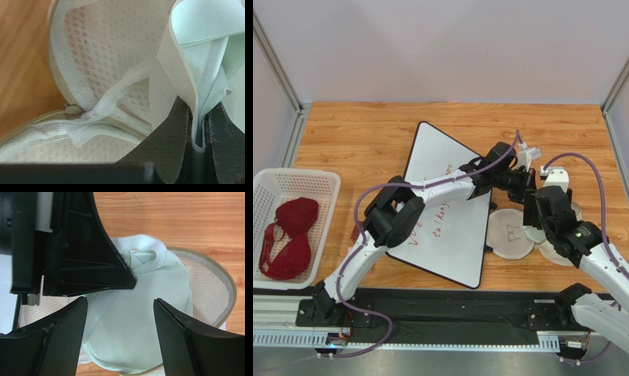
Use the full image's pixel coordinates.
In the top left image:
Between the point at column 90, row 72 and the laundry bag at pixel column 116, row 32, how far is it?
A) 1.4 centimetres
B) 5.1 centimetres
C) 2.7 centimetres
C
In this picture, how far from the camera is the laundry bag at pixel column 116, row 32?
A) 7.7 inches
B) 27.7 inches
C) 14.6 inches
A
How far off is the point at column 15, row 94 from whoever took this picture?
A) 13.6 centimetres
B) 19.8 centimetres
B
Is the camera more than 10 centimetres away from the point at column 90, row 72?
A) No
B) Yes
B
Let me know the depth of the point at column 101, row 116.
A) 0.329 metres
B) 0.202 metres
B
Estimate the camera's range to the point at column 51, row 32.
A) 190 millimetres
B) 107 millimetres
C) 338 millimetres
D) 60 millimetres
A
